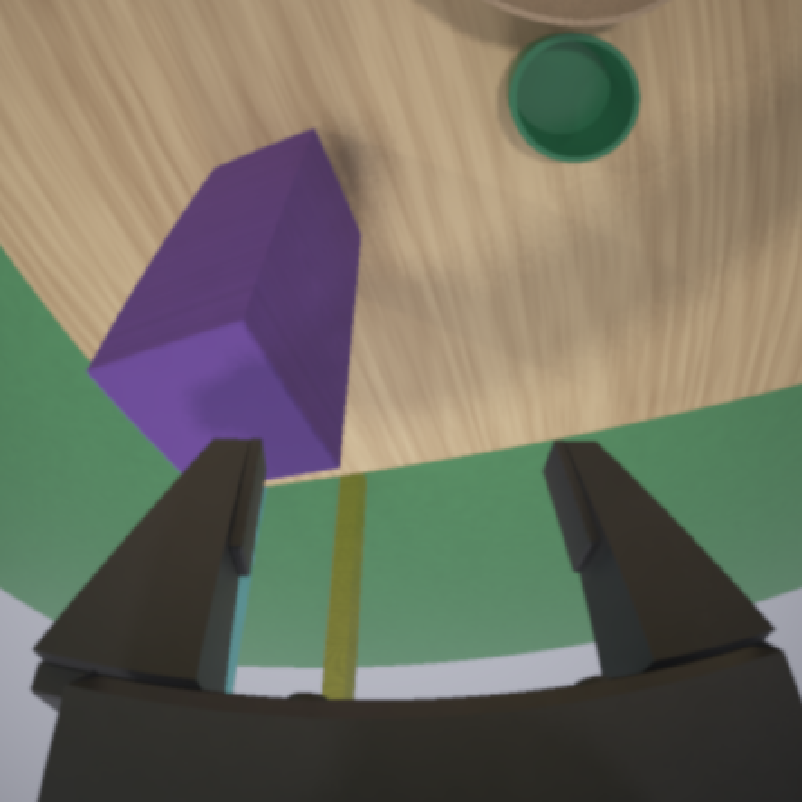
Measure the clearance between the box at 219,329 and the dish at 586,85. 10.0cm
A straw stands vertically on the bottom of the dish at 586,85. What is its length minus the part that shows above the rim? 2.6cm
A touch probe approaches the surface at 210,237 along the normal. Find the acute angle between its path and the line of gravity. 90 deg
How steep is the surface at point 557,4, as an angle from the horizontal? 64 deg
